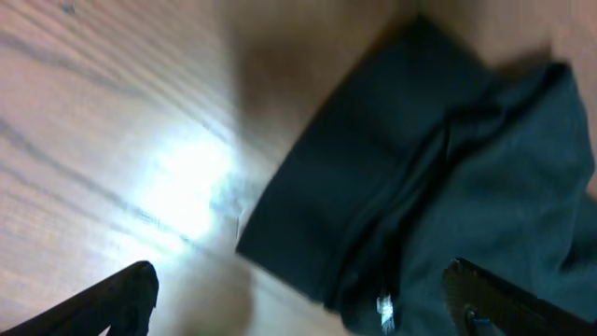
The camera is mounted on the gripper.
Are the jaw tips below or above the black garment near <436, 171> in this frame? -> Below
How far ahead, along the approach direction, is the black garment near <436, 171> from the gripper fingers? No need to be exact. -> Roughly 10cm
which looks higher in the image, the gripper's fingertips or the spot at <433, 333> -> The gripper's fingertips
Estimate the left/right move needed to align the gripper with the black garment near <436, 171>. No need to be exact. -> Right by 9cm
